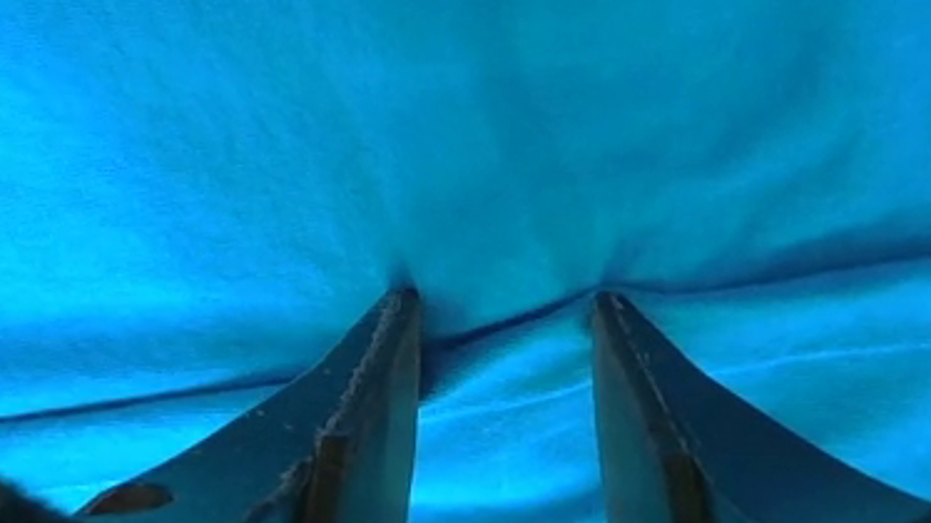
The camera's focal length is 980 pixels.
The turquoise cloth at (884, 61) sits 66 mm from the gripper's fingertips.
